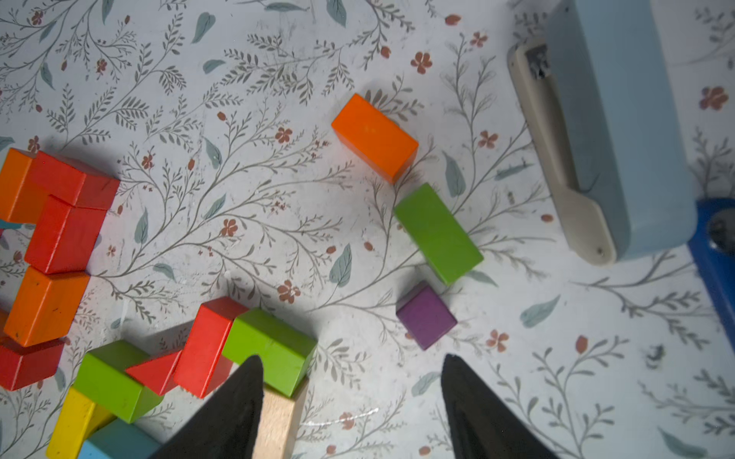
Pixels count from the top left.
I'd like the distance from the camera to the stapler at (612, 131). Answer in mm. 137 millimetres
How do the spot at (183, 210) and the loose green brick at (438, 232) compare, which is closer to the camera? the loose green brick at (438, 232)
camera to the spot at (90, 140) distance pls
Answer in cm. 26 centimetres
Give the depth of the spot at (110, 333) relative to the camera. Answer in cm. 24 centimetres
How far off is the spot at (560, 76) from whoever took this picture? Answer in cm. 15 centimetres
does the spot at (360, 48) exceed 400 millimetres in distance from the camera no
